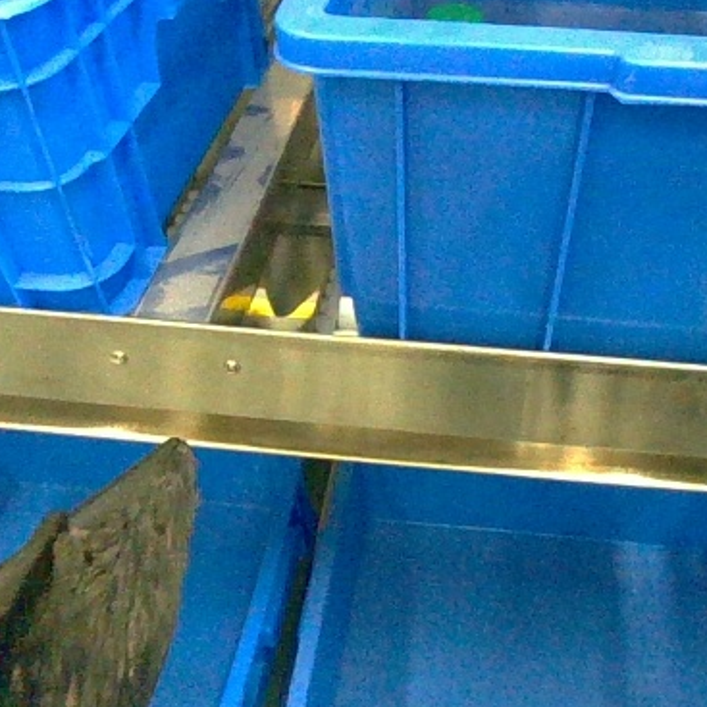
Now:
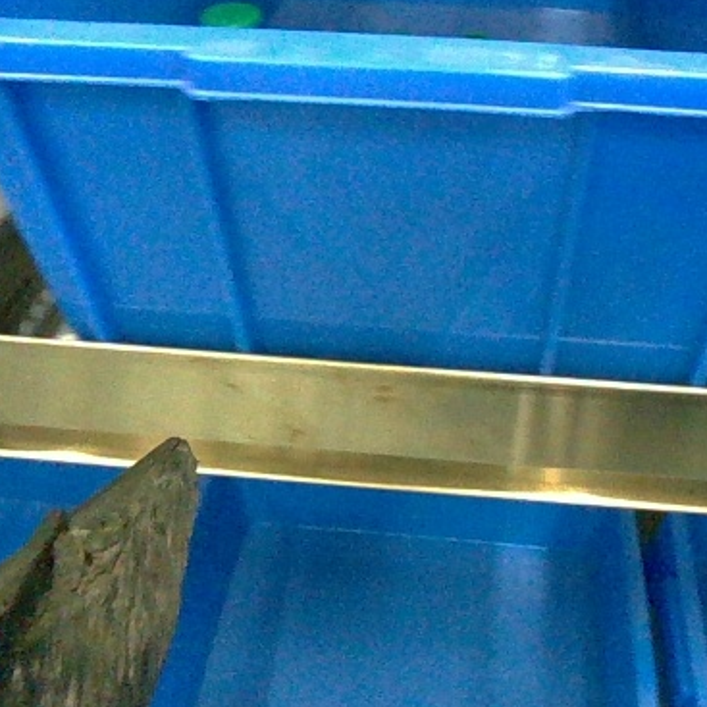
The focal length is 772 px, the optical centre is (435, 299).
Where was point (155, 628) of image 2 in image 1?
on the gripper
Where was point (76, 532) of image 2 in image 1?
on the gripper
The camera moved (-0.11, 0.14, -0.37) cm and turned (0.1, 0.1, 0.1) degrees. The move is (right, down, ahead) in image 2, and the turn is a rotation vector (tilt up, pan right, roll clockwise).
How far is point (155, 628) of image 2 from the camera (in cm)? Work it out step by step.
Match in image 1: it moves with the camera, so can't triangulate
Estimated depth ≈ 9.0 cm
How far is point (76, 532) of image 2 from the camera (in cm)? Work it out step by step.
Match in image 1: it moves with the camera, so can't triangulate
Estimated depth ≈ 7.9 cm
